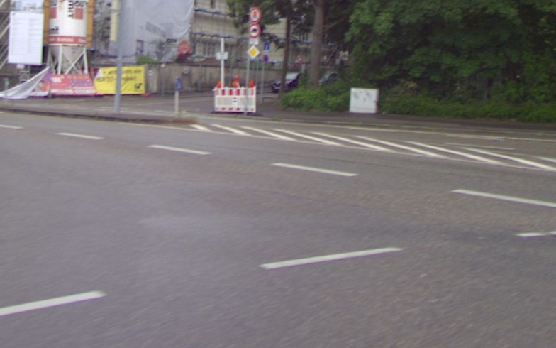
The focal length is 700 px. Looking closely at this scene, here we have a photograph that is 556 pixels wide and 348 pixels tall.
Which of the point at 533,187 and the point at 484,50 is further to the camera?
the point at 484,50

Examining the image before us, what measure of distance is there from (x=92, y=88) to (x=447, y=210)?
36.0m

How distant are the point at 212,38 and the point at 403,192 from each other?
56469mm

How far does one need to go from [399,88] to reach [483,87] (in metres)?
3.31

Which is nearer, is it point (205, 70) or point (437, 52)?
point (437, 52)

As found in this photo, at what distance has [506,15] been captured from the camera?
29.1 m

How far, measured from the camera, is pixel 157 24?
55.4 meters

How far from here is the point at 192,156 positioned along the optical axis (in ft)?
38.8

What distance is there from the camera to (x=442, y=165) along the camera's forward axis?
12.3m

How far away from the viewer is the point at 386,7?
30491mm

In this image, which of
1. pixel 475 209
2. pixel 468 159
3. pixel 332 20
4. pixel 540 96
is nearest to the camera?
pixel 475 209

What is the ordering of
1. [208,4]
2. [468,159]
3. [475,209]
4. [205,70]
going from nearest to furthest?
[475,209]
[468,159]
[205,70]
[208,4]

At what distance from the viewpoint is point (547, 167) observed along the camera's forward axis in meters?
12.7

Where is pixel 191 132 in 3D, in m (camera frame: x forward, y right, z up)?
(16.32, -2.02, 0.92)

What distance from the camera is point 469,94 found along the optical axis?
30715 mm

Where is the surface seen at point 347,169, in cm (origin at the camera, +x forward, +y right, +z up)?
(1106, 99, 8)

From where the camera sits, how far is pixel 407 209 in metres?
8.28

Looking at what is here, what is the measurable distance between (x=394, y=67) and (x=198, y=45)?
110 feet

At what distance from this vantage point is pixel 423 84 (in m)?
31.7

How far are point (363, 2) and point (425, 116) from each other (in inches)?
209

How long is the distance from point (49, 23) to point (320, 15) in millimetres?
20442

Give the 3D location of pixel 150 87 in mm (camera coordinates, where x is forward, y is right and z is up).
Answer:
(46389, -8481, 5502)

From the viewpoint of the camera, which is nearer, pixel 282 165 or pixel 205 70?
pixel 282 165
